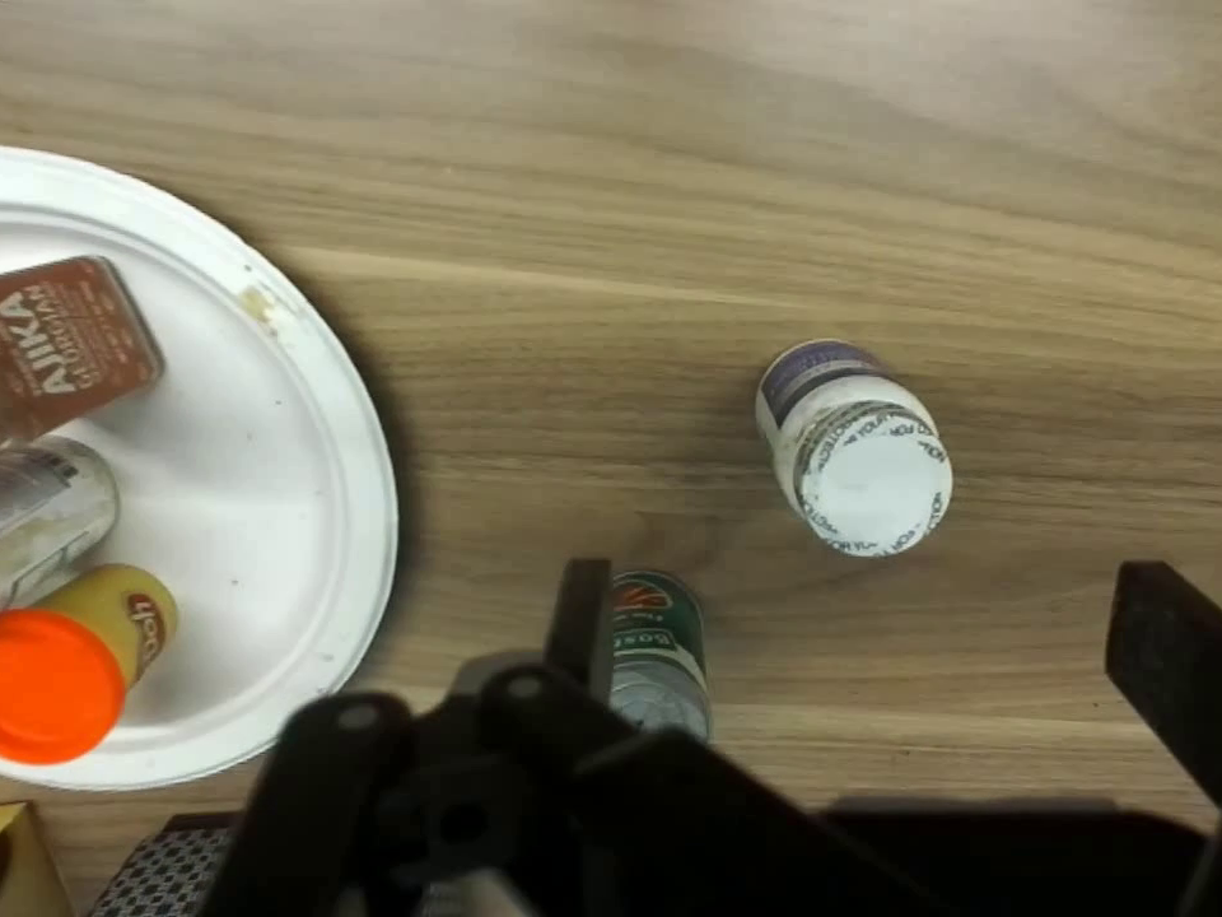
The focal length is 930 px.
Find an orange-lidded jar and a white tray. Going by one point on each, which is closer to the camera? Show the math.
Orange-lidded jar: pixel (37, 676), depth ≈ 28.2 cm
White tray: pixel (246, 454), depth ≈ 31.5 cm
Comparison: 28.2 < 31.5
Answer: orange-lidded jar
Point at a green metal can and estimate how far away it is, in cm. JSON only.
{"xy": [660, 666], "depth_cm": 28.1}
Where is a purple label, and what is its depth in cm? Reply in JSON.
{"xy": [822, 361], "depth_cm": 28.1}
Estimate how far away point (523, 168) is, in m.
0.292
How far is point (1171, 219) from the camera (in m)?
0.304
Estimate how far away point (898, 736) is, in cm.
36.7
